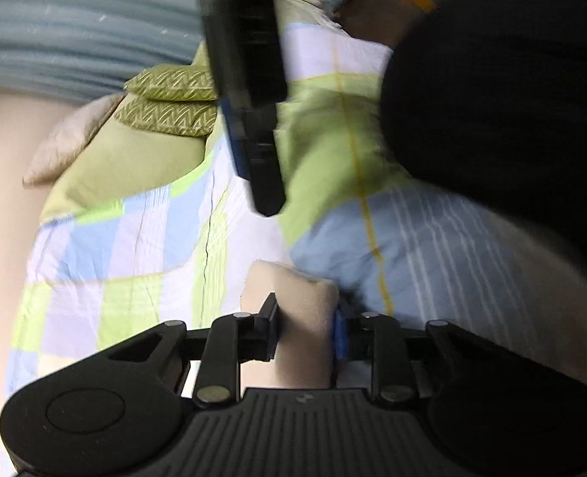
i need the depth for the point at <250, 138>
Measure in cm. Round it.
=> 14 centimeters
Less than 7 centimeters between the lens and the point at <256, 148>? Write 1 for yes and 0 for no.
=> 0
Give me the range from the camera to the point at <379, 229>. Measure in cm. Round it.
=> 15 centimeters
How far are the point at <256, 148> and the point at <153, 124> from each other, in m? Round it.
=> 1.04 meters
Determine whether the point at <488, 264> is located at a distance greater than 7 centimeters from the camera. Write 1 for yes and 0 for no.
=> 1
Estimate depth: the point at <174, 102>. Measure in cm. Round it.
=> 100 centimeters
